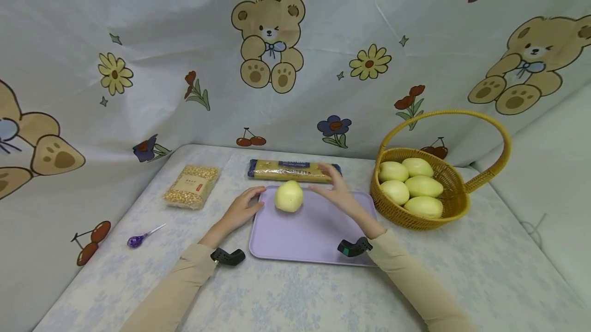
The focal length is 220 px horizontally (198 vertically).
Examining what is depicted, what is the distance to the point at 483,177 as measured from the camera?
0.498m

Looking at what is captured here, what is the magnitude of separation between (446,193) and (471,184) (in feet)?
0.270

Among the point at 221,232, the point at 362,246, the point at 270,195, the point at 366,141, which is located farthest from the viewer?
the point at 366,141

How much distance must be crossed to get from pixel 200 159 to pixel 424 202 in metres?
0.648

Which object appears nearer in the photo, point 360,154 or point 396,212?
point 396,212

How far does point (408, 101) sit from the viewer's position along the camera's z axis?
58.1 centimetres

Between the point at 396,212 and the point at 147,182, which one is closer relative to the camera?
the point at 396,212

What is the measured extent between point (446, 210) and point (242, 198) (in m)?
0.527

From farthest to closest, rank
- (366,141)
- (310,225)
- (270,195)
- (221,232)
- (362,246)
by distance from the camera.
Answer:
(366,141) → (270,195) → (310,225) → (221,232) → (362,246)

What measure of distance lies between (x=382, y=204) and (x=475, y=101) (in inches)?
16.06

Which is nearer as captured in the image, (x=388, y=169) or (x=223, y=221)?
(x=223, y=221)

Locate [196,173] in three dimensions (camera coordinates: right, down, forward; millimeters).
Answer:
(-258, 23, 581)

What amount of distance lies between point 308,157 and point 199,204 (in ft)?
1.203

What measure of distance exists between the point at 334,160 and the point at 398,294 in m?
0.413

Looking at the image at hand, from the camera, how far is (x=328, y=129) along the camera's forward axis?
2.141ft

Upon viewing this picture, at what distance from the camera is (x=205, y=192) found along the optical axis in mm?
570

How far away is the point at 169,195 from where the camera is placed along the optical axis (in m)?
0.531

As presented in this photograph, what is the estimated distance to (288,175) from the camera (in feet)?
2.042

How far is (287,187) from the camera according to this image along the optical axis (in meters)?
0.521

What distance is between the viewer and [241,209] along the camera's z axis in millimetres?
509

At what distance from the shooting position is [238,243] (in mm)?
493

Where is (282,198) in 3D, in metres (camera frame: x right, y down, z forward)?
(-0.024, 0.085, 0.511)

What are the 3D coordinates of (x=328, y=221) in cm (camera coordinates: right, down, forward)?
(8.8, 15.3, 53.3)
